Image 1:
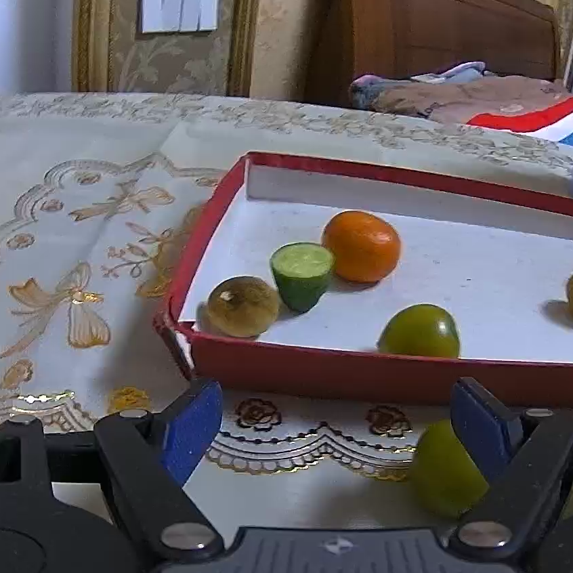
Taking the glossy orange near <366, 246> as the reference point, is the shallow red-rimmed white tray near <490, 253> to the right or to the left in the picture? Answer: Right.
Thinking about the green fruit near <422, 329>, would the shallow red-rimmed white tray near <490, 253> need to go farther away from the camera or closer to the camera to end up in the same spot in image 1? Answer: Closer.
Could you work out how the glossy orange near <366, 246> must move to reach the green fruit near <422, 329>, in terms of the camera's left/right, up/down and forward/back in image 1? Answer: Right by 2.0 centimetres, down by 3.7 centimetres and back by 6.1 centimetres.
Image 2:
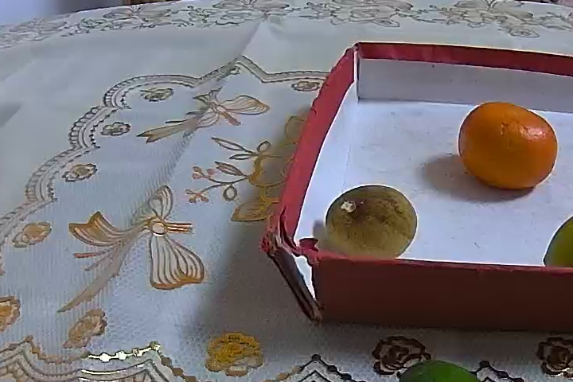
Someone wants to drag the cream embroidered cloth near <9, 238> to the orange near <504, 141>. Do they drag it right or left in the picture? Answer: Right.
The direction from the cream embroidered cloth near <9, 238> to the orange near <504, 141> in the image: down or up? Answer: Up.
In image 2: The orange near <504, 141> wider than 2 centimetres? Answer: Yes.
